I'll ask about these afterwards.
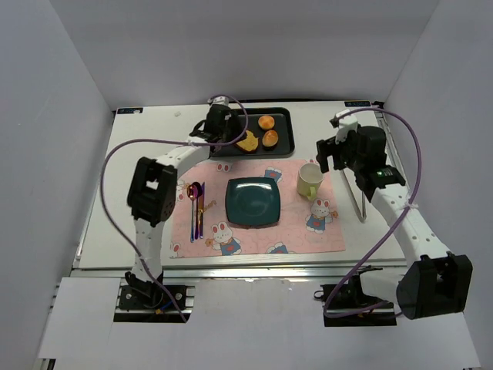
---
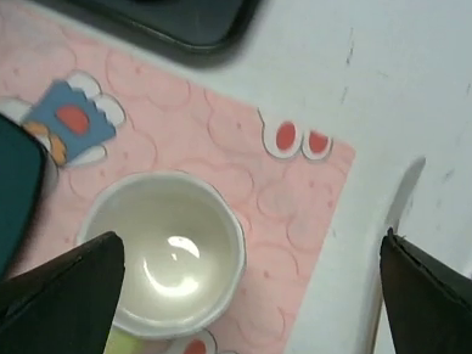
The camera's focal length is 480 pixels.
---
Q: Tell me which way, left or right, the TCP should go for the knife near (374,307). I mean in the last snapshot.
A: That's right.
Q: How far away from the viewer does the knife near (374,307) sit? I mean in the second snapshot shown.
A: Around 35.5 cm.
